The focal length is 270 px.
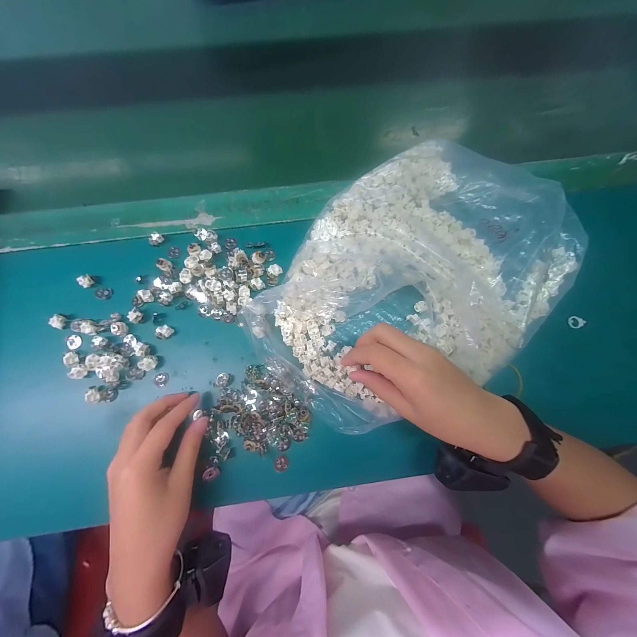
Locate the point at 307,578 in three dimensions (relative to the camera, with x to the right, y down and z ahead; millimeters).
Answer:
(-11, 255, 266)

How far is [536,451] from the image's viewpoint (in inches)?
8.11

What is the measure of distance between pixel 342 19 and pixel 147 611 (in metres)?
0.733

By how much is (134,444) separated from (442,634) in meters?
0.268

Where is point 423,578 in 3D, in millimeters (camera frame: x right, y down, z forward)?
(83, 204, 214)

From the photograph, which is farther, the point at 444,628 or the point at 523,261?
the point at 523,261

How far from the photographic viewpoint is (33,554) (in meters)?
0.411

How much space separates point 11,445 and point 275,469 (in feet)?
1.034

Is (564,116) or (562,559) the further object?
(564,116)

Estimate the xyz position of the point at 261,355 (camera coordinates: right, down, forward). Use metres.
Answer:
(-0.063, 0.041, 0.304)

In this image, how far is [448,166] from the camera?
1.104 feet

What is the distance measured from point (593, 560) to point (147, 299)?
479mm

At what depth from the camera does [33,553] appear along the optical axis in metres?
0.411

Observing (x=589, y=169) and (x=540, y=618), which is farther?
(x=589, y=169)

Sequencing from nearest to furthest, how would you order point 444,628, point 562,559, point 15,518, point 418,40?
point 444,628, point 562,559, point 15,518, point 418,40

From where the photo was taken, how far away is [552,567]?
9.45 inches

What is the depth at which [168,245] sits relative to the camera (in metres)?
0.330

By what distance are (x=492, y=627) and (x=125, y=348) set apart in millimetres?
393

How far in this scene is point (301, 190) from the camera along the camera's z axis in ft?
1.137

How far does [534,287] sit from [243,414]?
0.338m

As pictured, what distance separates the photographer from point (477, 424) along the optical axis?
210 millimetres

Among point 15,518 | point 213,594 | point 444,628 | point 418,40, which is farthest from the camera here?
point 418,40

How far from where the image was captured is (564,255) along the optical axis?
0.940ft
